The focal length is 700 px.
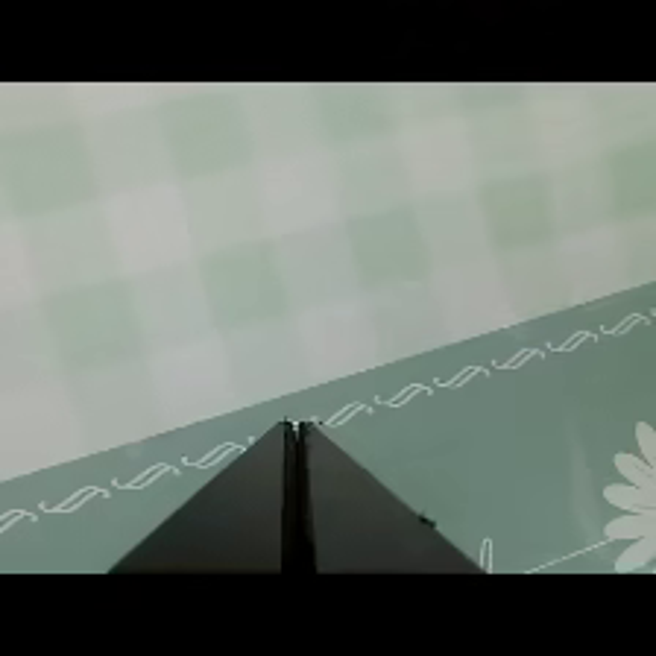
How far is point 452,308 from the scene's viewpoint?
382 millimetres

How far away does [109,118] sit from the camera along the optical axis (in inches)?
13.42

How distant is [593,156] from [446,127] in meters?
0.090

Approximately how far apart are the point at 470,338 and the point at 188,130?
184 millimetres

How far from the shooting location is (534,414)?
0.392 metres

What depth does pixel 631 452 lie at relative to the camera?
1.328 ft

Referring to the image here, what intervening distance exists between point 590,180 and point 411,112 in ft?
0.367

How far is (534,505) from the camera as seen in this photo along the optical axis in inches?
15.41

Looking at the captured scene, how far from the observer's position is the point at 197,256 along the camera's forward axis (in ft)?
1.150

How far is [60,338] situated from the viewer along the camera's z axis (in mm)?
336

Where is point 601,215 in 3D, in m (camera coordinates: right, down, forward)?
(0.169, -0.071, 0.401)

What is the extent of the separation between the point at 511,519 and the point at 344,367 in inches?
5.03

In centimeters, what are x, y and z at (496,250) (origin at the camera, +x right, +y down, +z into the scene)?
(10.5, -4.9, 38.7)

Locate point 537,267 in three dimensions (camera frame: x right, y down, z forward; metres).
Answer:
(0.129, -0.040, 0.392)

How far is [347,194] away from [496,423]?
5.86 inches

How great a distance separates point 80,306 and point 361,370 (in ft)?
0.476

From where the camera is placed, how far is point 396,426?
37.5 centimetres

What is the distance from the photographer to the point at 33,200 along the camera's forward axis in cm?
33.4
